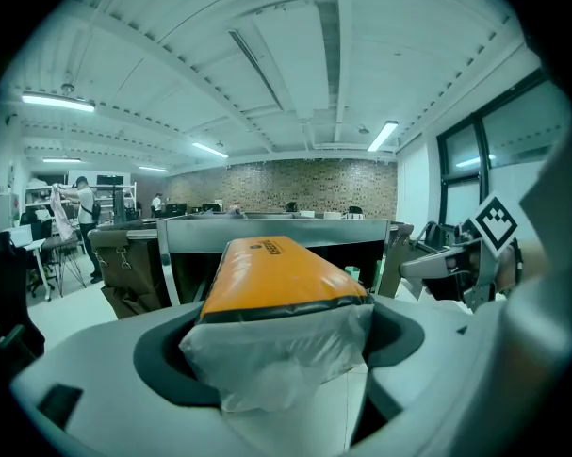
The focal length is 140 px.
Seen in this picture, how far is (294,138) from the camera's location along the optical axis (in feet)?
10.588

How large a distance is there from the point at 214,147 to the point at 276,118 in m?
1.647

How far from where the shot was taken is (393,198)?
3328mm

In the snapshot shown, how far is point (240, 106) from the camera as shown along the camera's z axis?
2.021 meters

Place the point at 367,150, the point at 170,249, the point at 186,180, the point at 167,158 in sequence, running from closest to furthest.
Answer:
1. the point at 170,249
2. the point at 367,150
3. the point at 167,158
4. the point at 186,180

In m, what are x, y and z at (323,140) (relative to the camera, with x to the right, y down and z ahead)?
(0.934, -2.173, 3.143)

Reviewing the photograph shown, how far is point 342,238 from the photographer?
1.382ft

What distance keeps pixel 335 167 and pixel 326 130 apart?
3.559 feet

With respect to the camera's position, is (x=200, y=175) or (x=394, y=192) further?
(x=200, y=175)

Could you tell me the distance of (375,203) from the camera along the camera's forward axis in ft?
11.296

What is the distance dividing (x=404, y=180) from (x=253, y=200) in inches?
162.08

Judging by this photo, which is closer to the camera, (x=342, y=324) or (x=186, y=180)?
(x=342, y=324)

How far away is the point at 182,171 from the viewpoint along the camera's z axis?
4217 millimetres

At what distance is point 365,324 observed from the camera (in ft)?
0.227

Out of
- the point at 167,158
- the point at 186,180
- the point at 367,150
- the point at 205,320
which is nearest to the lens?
the point at 205,320

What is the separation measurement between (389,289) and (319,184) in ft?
11.127

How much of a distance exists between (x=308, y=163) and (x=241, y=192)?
2093mm

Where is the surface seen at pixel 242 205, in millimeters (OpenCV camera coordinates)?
(-1282, -673, 4077)

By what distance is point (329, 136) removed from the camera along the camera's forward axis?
9.479 ft

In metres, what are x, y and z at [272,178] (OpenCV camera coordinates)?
(-0.370, -1.412, 3.873)

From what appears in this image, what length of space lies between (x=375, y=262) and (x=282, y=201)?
11.443ft

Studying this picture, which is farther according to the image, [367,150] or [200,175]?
[200,175]

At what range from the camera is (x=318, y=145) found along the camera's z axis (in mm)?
3141
